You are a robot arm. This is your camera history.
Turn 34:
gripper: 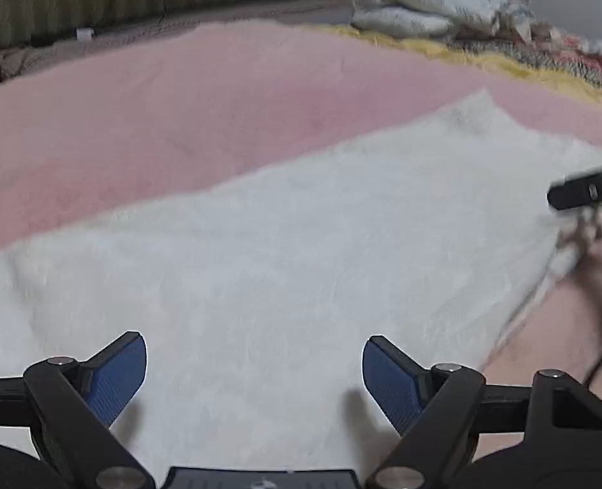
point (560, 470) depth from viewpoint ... 6.0 cm
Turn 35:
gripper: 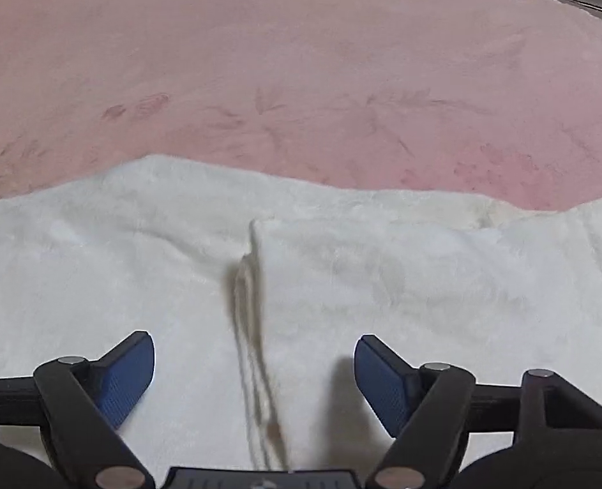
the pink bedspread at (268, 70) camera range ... 36.2 cm
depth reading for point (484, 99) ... 38.2 cm
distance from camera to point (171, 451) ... 13.7 cm
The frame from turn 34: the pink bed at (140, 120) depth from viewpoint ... 43.2 cm
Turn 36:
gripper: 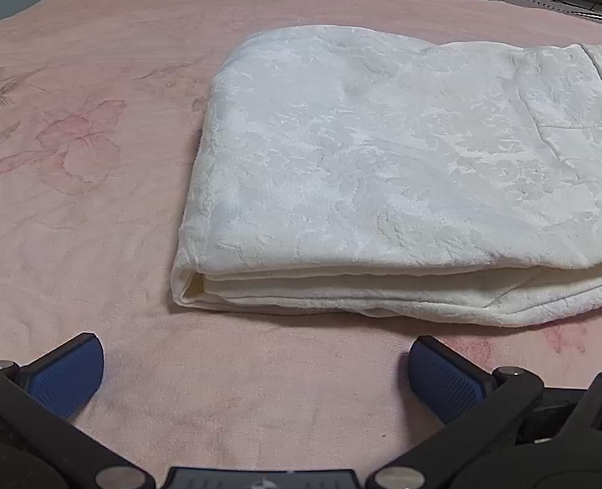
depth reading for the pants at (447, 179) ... 20.7 cm
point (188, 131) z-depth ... 29.8 cm
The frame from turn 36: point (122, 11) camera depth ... 53.9 cm
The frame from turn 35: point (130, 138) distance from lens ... 28.0 cm
